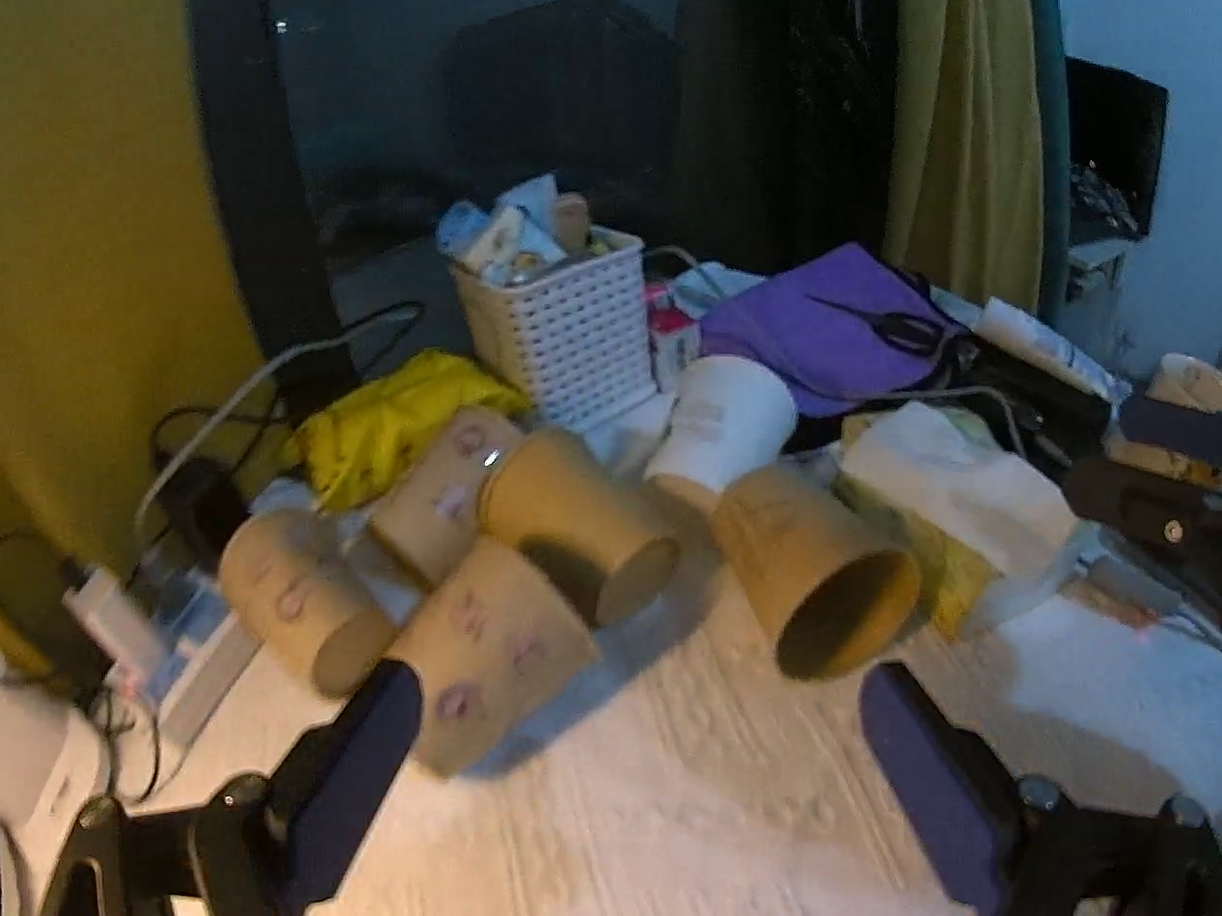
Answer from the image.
[request] The white paper cup at <735, 410> less wide than 2.7 centimetres? Answer yes or no.
[reply] no
[request] Does the white basket at <563, 336> or the purple cloth at <810, 323> sit farther from the camera?
[reply] the purple cloth
[request] how far is the white basket at <563, 336> from the purple cloth at <810, 323> in real life
[reply] Somewhere around 18.8 centimetres.
[request] Please tell me the depth of the white paper cup at <735, 410> as seen from the camera.
[reply] Depth: 29.5 centimetres.
